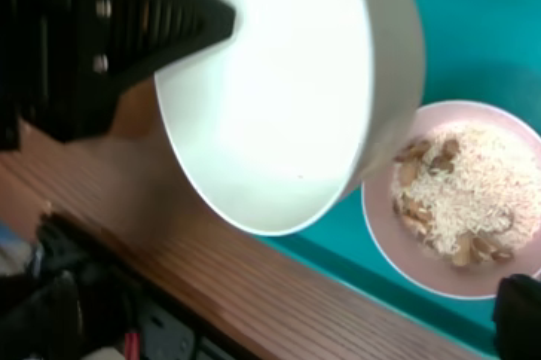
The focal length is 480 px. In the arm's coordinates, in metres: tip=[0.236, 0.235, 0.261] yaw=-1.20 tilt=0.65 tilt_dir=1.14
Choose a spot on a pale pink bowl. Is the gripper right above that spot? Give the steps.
Pale pink bowl: pixel (467, 283)
Going straight down, the gripper lands at: (467, 183)
Gap right in the picture ~ 0.002 m
Gap up in the picture ~ -0.062 m
Picture right, in the arm's axes = (cos(yaw), sin(yaw)) = (cos(-1.20), sin(-1.20)) = (0.362, -0.932)
Picture up, in the arm's axes = (-sin(yaw), cos(yaw)) = (0.932, 0.362)
Move = gap right * picture right + gap up * picture up = 0.002 * (0.362, -0.932) + (-0.062) * (0.932, 0.362) = (-0.057, -0.024) m
Goal = tip + move = (0.236, 0.235) + (-0.057, -0.024) = (0.179, 0.211) m
Length of the move = sqrt((-0.057)**2 + (-0.024)**2) = 0.062 m
Lined up (within 0.02 m)? 0.062 >= 0.02, so no
